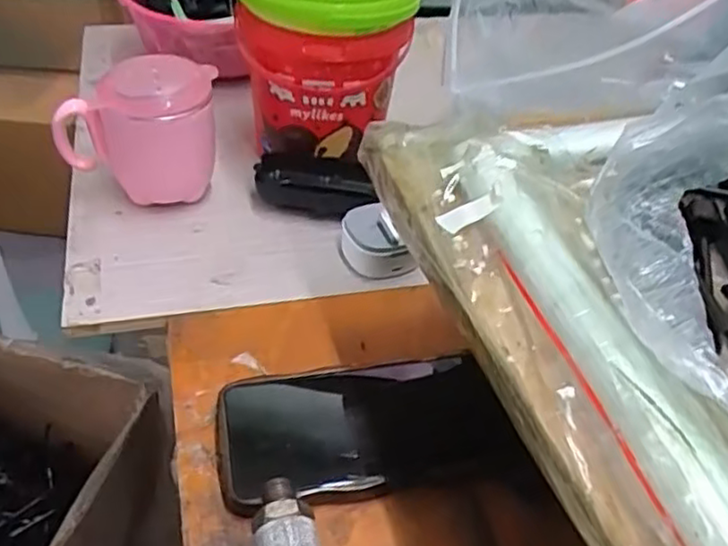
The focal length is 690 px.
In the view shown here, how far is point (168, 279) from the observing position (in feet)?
1.526

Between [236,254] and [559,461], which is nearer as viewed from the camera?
[559,461]

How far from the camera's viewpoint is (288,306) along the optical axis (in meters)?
0.455

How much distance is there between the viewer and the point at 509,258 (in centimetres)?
27.0

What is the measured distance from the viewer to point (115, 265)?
476mm

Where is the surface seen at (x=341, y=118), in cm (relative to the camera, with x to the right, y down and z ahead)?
(-1.7, -11.9, 52.8)

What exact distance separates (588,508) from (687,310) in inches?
3.34

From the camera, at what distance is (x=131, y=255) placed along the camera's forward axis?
1.587 feet

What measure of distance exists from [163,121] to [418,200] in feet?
0.770

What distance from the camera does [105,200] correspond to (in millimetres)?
519

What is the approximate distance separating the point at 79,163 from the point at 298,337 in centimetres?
22.6

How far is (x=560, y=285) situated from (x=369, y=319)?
20.6 cm

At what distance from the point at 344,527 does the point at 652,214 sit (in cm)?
20.0

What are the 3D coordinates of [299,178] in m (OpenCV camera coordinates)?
(-0.052, -0.076, 0.549)

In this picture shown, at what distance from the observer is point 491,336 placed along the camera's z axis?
9.87 inches

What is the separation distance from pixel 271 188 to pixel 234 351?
174mm

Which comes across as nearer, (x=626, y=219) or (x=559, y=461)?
(x=559, y=461)

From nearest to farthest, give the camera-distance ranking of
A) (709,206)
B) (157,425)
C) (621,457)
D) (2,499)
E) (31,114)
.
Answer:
(621,457), (709,206), (157,425), (2,499), (31,114)

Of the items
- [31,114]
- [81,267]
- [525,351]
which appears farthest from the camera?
[31,114]

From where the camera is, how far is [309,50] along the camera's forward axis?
48.0cm

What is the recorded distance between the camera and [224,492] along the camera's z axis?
1.110 ft

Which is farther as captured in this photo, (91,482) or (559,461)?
(91,482)

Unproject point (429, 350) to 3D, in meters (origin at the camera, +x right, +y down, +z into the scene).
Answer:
(0.040, 0.048, 0.423)
